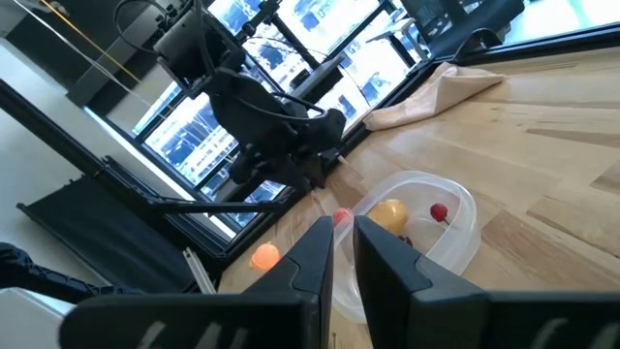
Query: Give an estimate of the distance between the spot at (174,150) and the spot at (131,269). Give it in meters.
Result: 1.320
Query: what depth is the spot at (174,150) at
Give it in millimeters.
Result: 3263
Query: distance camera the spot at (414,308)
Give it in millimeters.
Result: 56
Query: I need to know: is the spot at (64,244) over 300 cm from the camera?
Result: Nope.
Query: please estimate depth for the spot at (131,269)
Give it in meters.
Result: 2.380
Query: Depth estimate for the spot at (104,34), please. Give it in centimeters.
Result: 281.5
